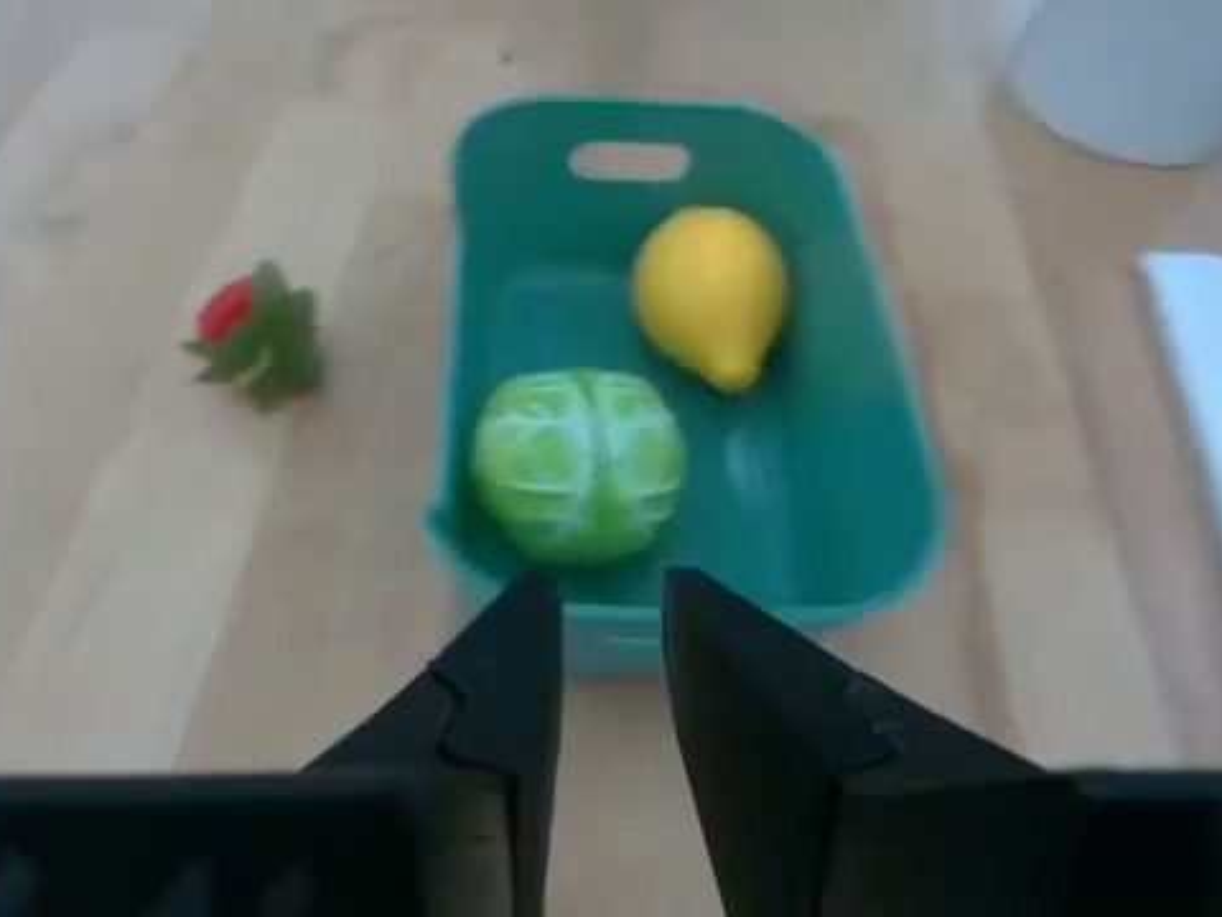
[request] From this view, does the yellow lemon appear narrower than 20 mm? (Y/N)
[reply] N.
[request] What should the robot do to move the yellow lemon at (709,266) to where the teal tub at (805,520) is? Give the distances along the camera's left/right, up/down and forward/back. I need it in millimeters.
[reply] 25 mm to the right, 70 mm down, 4 mm back.
